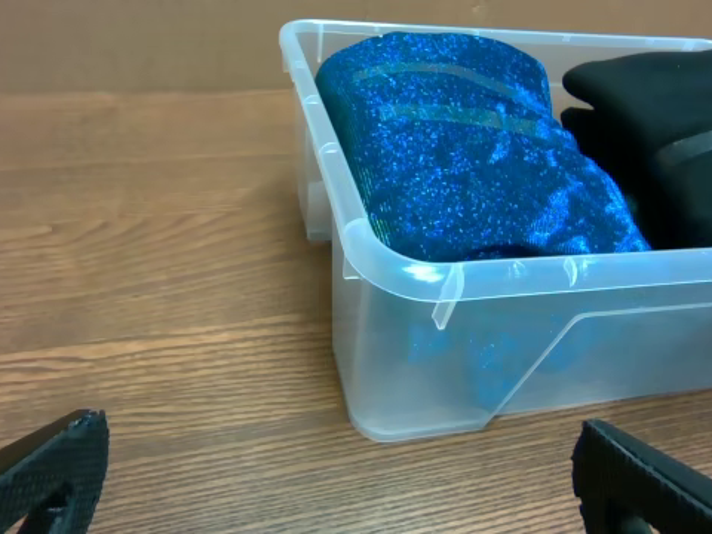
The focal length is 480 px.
Is the spot at pixel 626,63 or the spot at pixel 9,307 the nearer one?
spot at pixel 9,307
How far off is the spot at pixel 168,392 from whoever took this picture in cm? Just the number.
26.3
What distance separates the spot at pixel 163,166 from the camera in cm? Just the number.
43.2
